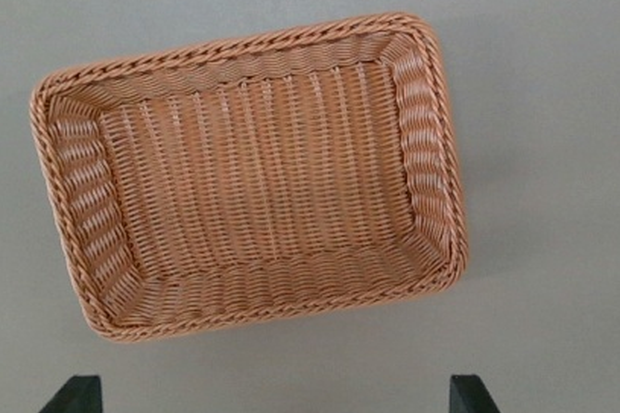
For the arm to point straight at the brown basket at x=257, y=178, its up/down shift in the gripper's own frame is 16 mm up.
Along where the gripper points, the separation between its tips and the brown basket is 393 mm.
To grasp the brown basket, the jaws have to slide left.
